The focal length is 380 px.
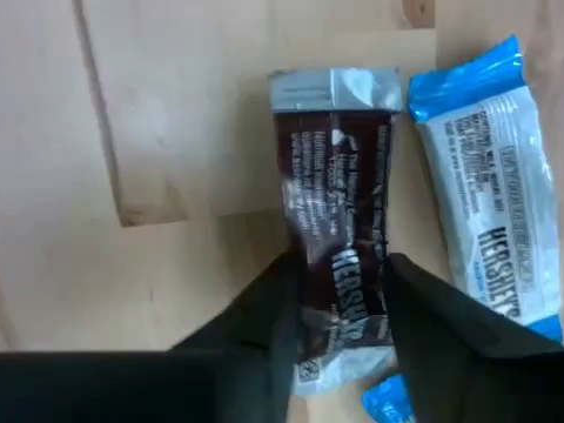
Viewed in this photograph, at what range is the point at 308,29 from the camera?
0.291 feet

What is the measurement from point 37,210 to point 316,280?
0.219 feet

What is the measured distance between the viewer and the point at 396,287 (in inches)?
3.48

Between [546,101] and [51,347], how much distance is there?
146mm

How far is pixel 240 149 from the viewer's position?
0.308ft

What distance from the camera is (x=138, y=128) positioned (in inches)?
3.57

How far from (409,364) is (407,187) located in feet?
0.145

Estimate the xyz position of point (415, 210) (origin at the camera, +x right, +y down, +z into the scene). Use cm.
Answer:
(3.6, 0.0, 10.1)

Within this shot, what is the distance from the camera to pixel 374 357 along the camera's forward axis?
9.4cm

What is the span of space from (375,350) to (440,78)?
6.8cm

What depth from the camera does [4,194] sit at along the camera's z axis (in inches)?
3.60

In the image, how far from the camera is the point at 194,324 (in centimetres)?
10.4

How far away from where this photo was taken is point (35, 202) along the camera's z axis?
0.093m

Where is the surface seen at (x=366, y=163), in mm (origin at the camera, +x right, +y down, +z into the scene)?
(18, -10, 82)

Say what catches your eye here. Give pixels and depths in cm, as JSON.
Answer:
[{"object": "dark brown bar", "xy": [334, 200], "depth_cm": 8.3}, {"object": "blue packet", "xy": [491, 200], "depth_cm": 9.4}]
